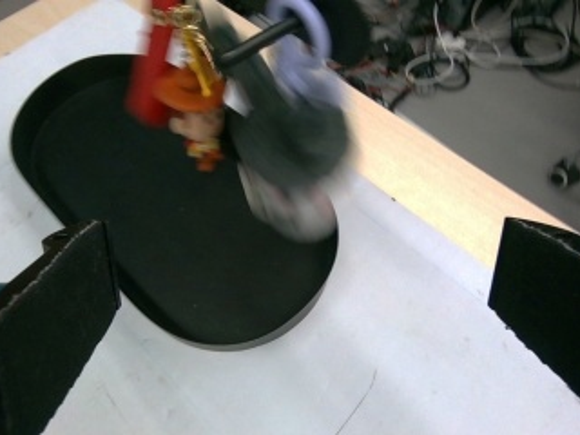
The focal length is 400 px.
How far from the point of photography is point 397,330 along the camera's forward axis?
0.267 metres

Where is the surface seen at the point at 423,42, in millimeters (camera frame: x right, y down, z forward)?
(433, -573, 1319)

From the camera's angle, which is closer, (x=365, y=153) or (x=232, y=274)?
(x=232, y=274)

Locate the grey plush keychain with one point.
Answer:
(289, 136)

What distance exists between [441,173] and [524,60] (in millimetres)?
1187

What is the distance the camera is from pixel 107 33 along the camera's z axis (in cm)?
40.0

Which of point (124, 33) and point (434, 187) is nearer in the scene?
point (434, 187)

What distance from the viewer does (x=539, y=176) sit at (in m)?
1.093

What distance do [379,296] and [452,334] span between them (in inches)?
2.01

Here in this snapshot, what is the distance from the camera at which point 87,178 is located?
0.318 m

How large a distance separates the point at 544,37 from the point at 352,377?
148.6 cm

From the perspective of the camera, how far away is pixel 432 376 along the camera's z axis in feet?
0.835

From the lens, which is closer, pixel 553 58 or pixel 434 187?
pixel 434 187

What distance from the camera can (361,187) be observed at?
0.318m

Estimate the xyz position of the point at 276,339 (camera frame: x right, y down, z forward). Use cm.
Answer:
(-0.9, 8.2, 26.3)

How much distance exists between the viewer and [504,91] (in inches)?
48.46

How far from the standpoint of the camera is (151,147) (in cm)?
33.3

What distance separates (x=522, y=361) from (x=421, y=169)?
164 mm
